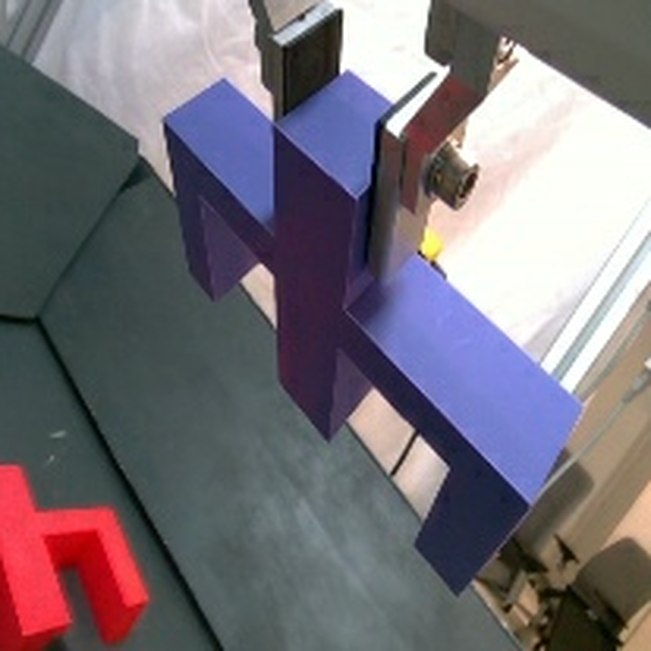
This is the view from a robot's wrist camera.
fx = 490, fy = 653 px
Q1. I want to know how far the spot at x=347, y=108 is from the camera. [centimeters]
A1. 13.6 centimeters

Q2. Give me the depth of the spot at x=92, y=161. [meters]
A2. 0.584 meters

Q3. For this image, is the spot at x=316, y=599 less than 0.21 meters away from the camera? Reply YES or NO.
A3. NO

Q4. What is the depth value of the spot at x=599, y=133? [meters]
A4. 0.529 meters

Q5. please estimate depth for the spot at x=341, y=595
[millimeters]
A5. 448 millimeters

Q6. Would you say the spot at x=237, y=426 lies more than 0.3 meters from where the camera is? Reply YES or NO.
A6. YES

